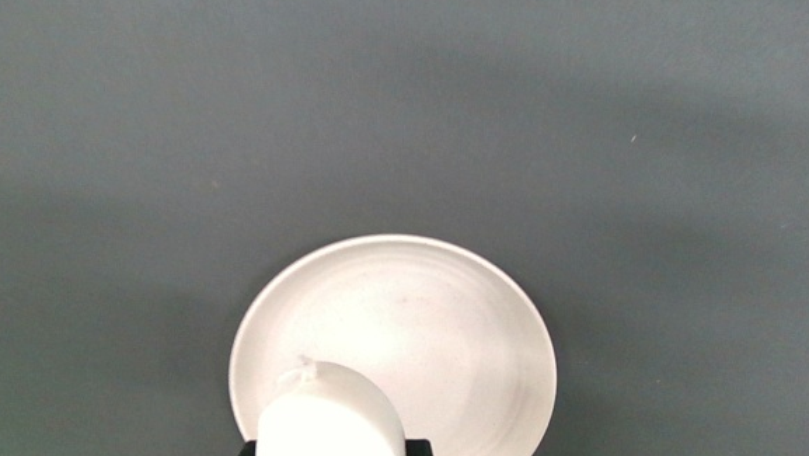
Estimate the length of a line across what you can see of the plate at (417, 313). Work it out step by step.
Actual span ≈ 19.2 cm
Opposite edges: (245, 314), (555, 394)
Span in pixels = √((555 - 245)² + (394 - 314)²) = 320 px
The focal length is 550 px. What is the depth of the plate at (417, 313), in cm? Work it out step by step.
Depth = focal length × actual span / span in pixels = 550 × 19.2 / 320 = 33.0 cm
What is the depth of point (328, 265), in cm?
32.1
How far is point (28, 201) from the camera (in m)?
0.327
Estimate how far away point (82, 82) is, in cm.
30.3
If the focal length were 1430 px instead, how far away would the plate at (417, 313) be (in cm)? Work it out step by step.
Depth = focal length × actual span / span in pixels = 1430 × 19.2 / 320 = 85.8 cm
